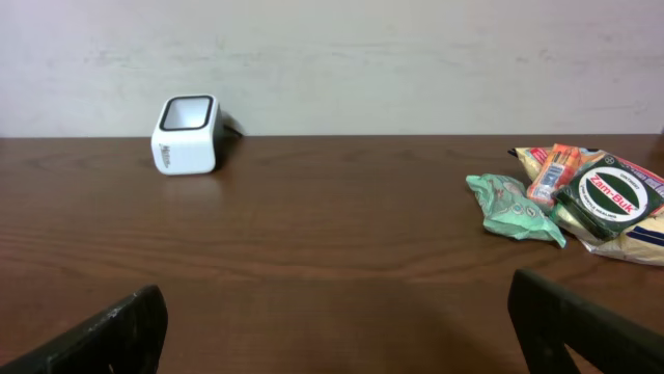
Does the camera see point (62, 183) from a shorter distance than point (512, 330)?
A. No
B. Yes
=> A
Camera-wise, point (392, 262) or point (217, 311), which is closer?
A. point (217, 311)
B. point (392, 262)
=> A
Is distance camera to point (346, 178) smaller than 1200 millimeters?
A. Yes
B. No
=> A
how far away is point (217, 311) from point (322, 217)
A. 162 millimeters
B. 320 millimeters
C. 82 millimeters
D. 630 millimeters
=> A
